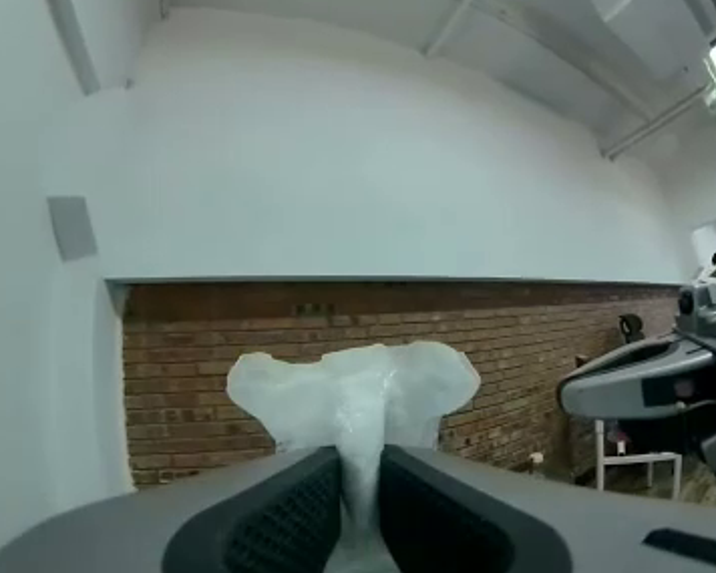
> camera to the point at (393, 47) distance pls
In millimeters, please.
It's 2116 mm away.
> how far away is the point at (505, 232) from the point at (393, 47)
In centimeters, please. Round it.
About 175 cm.
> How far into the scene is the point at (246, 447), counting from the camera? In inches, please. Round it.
Approximately 49 in.
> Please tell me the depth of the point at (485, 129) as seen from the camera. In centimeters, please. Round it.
It's roughly 222 cm from the lens.
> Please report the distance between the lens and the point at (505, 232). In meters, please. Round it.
Close to 1.99 m.
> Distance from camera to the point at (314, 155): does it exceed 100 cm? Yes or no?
Yes.
